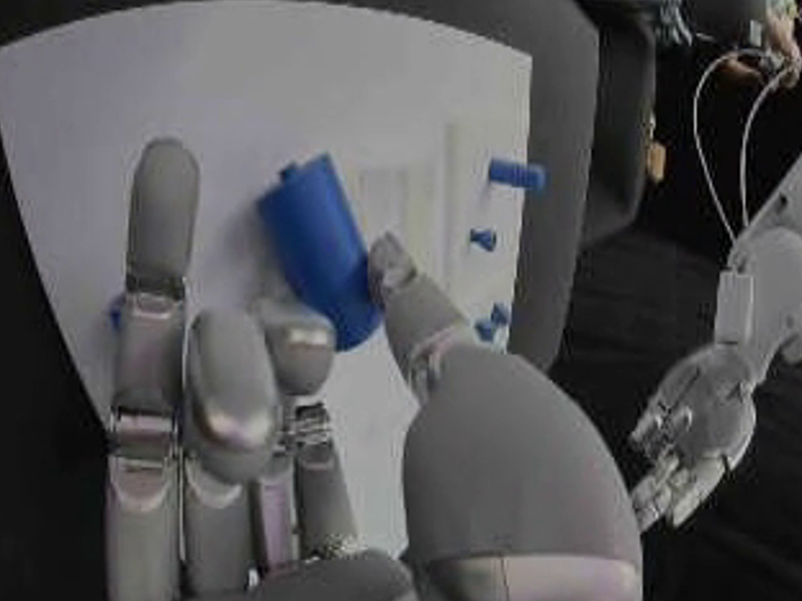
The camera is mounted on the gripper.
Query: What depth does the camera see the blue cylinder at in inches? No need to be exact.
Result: 5 inches
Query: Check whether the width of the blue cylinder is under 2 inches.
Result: yes
